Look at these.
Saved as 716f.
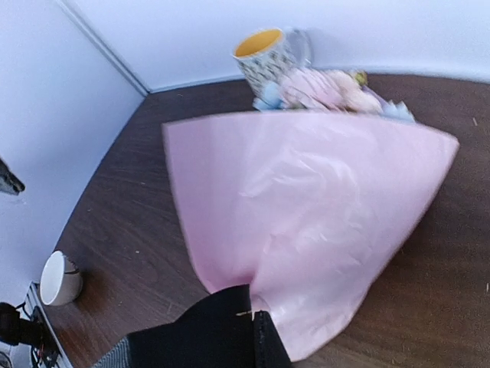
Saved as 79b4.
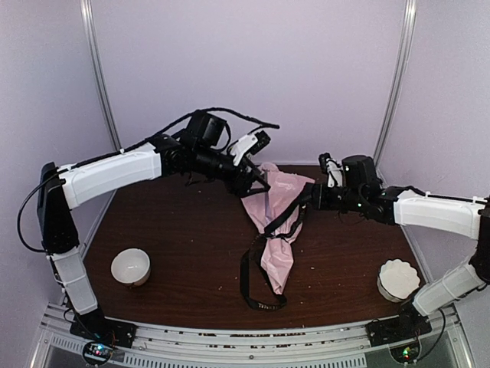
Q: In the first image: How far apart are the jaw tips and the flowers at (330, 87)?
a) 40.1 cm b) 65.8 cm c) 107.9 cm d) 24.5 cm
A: d
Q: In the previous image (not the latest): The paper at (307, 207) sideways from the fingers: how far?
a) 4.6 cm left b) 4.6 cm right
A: b
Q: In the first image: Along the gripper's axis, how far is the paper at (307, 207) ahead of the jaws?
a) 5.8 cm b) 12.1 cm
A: b
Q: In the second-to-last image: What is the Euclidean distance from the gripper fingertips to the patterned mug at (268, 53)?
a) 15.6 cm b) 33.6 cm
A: b
